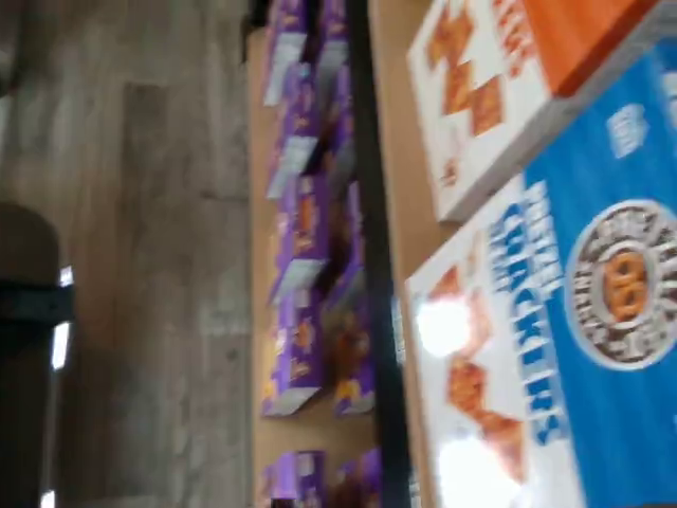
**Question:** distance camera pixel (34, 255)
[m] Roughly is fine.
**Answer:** 0.74m or so.

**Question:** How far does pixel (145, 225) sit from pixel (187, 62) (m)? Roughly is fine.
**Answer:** Estimated: 0.39m.

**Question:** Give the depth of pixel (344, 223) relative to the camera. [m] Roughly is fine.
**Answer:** Pixel (344, 223) sits about 1.00m away.

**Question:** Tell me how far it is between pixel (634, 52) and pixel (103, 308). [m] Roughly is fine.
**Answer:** ~0.97m

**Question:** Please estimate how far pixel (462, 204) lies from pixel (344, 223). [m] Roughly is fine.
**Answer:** Best guess: 0.60m.

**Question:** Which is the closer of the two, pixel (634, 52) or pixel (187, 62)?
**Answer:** Pixel (634, 52), by the look of it.

